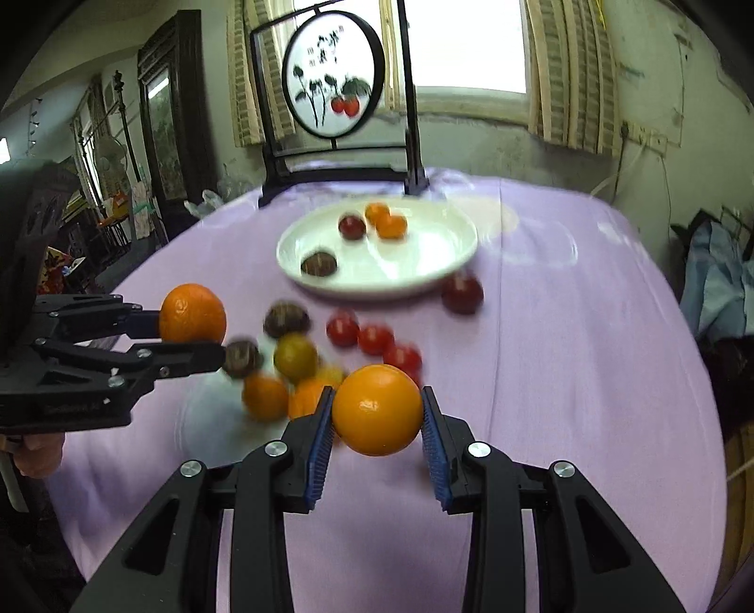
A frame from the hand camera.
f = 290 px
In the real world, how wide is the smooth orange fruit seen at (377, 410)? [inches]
Roughly 1.3 inches

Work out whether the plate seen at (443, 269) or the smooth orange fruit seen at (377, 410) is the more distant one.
The plate

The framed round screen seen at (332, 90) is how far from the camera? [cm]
Roughly 42.7 centimetres

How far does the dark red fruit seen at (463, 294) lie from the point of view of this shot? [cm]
Roughly 26.4 centimetres

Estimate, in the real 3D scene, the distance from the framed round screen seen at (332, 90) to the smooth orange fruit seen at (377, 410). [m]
Roughly 0.587 metres

